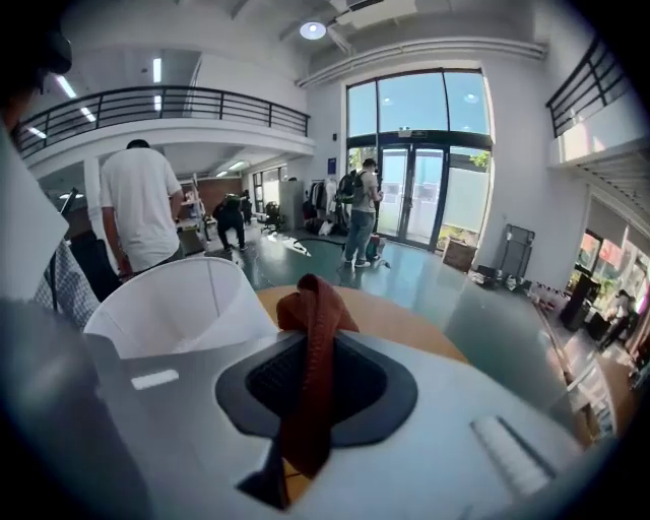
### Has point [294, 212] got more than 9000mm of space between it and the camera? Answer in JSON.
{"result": false}

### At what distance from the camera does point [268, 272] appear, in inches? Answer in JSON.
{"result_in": 87.9}

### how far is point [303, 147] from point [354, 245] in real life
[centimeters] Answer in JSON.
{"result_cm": 329.5}

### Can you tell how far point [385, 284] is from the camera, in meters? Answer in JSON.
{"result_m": 2.018}

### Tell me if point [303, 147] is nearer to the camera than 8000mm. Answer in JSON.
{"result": true}

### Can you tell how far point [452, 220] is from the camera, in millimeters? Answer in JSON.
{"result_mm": 2605}

